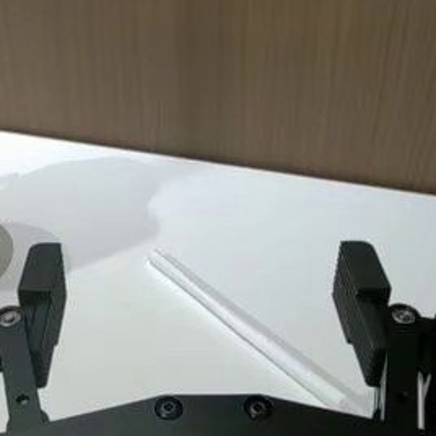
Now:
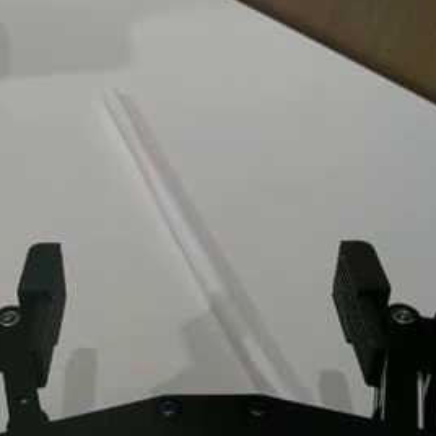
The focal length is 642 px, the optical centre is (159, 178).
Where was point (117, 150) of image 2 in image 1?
[177, 296]
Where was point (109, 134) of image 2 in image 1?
[165, 286]
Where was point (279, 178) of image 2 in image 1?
[301, 279]
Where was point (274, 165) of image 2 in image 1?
[294, 271]
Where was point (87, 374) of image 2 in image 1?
out of view
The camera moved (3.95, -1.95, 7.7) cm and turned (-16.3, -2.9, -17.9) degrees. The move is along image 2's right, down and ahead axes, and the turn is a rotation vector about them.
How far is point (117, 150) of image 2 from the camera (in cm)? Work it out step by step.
Same point in image 1: (177, 296)
Lens distortion: small
Corrected for the turn = (177, 296) rotated by (16.3, 2.9, 17.9) degrees = (200, 120)
Shift in x = 200 - 117 = 83 px
Pixels from centre = 200 - 159 = 41 px
Depth = (focal length * move right - pixels from centre * move ahead) / shift = (642 * 3.95 - 41 * 7.7) / 83 = (2535.9 - 315.7) / 83 = 2220.2 / 83 = 26.7 cm
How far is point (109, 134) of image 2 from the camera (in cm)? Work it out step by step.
Same point in image 1: (165, 286)
Lens distortion: small
Corrected for the turn = (165, 286) rotated by (16.3, 2.9, 17.9) degrees = (192, 107)
Shift in x = 192 - 109 = 83 px
Pixels from centre = 192 - 159 = 33 px
Depth = (focal length * move right - pixels from centre * move ahead) / shift = (642 * 3.95 - 33 * 7.7) / 83 = (2535.9 - 254.1) / 83 = 2281.8 / 83 = 27.5 cm
